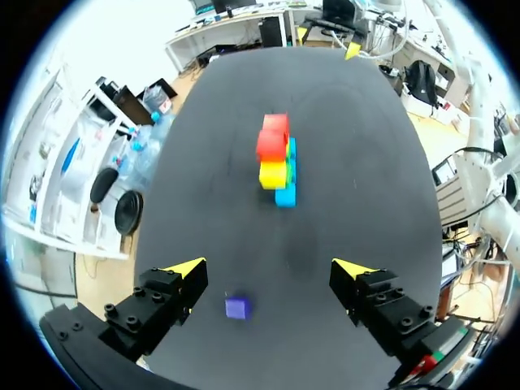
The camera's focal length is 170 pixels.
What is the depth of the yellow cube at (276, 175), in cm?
20.8
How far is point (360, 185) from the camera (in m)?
0.28
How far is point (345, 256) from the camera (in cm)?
24.5
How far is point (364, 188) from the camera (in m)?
0.28
